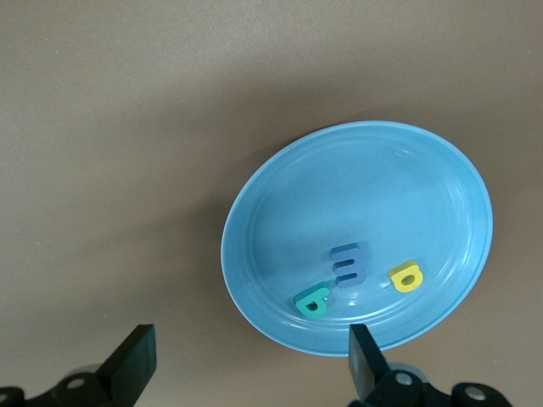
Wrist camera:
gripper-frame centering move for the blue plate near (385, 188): Right by 0.092 m, up by 0.069 m
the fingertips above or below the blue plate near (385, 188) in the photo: Below
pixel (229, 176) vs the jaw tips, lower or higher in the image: Higher
